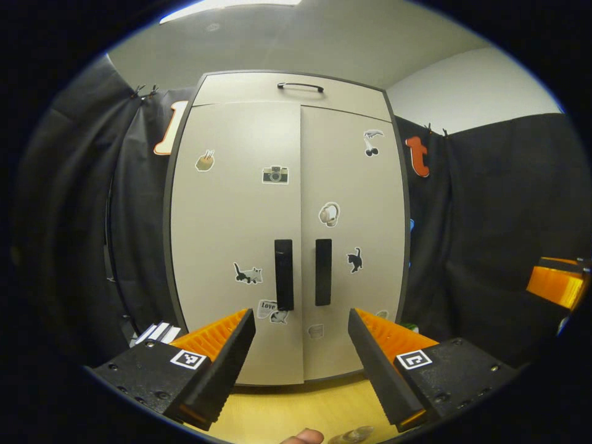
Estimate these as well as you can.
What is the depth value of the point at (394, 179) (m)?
0.402 metres
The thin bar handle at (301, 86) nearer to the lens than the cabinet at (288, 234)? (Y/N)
N
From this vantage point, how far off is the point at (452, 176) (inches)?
37.7 inches
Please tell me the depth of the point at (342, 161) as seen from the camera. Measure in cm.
37.8 centimetres
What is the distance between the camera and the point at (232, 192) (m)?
0.334 metres
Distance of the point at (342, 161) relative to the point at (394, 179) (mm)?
135 millimetres
